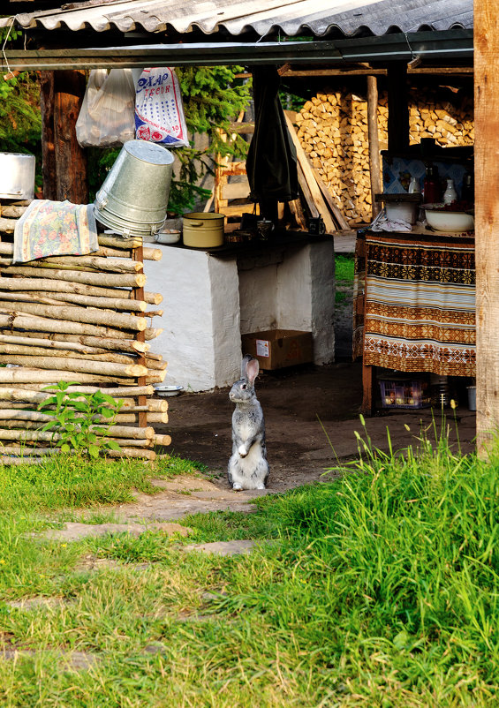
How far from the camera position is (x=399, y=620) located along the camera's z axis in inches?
120

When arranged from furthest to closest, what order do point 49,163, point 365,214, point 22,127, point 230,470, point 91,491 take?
point 365,214 → point 22,127 → point 49,163 → point 230,470 → point 91,491

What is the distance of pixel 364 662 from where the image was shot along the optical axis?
115 inches

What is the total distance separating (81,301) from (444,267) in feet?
10.2

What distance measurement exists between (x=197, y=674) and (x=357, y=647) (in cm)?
53

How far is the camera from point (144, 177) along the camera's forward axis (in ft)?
19.4

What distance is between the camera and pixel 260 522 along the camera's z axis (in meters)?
4.59

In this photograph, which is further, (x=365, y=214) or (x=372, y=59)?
(x=365, y=214)

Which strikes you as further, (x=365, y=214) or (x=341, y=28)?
(x=365, y=214)

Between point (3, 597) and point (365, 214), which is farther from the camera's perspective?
point (365, 214)

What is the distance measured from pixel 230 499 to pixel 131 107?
11.1 feet

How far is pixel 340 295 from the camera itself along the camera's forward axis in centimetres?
1305

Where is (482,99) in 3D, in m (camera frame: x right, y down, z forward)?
(1.02, -1.12, 3.91)

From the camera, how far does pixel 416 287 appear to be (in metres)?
7.64

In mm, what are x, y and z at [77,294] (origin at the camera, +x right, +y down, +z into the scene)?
(-1201, -416, 6227)

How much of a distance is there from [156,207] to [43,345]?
126 centimetres

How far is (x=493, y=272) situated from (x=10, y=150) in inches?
310

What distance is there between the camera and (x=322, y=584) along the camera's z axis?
11.0 ft

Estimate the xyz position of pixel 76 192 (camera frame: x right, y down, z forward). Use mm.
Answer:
(-1458, -1365, 7520)

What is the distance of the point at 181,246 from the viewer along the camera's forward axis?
9.33 m

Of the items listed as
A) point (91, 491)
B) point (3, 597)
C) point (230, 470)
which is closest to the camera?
point (3, 597)

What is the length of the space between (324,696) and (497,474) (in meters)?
1.21

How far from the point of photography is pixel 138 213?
602cm
